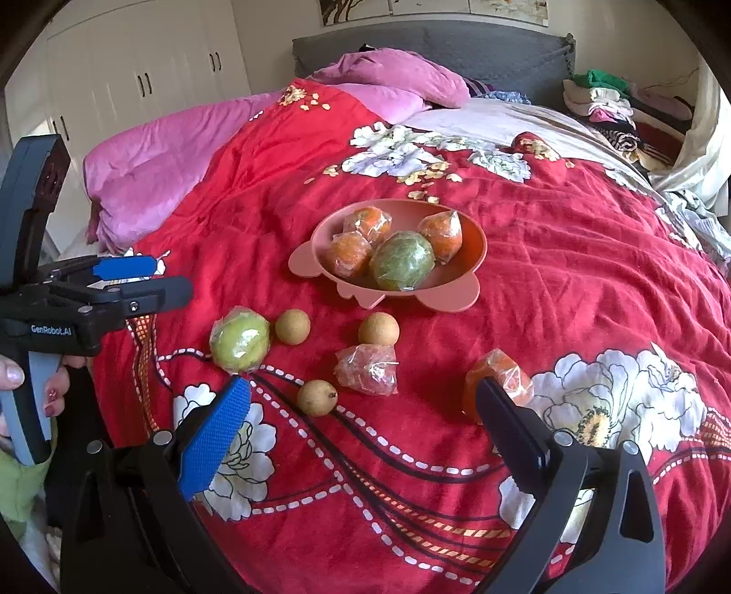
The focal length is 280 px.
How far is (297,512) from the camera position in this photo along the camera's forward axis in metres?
0.12

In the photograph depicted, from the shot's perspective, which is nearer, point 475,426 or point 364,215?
point 475,426

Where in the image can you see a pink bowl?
(307, 266)

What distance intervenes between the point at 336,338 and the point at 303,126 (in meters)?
0.42

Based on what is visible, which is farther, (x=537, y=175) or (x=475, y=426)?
(x=537, y=175)

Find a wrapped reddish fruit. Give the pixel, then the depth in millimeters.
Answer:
(368, 369), 156 millimeters

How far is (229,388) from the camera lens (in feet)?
0.31

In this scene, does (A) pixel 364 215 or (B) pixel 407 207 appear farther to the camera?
(B) pixel 407 207

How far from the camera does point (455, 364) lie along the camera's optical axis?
16.5cm

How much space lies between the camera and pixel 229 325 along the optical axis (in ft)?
0.57

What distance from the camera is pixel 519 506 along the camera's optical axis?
0.311 ft

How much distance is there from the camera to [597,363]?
0.13m

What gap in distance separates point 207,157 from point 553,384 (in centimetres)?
53.9

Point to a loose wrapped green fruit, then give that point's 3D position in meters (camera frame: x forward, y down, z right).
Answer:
(239, 343), at (0.172, 0.028, -0.082)

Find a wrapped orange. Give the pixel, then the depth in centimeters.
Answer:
[502,370], 12.9 centimeters

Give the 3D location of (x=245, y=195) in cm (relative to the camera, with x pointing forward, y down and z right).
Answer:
(37.7, -16.0, -17.8)

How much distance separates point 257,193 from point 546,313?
395 millimetres

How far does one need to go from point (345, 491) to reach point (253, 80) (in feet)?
10.14

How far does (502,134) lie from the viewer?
569mm

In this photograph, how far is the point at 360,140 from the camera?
1.644 ft

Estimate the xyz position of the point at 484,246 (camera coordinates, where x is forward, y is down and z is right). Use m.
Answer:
(0.207, -0.043, 0.098)
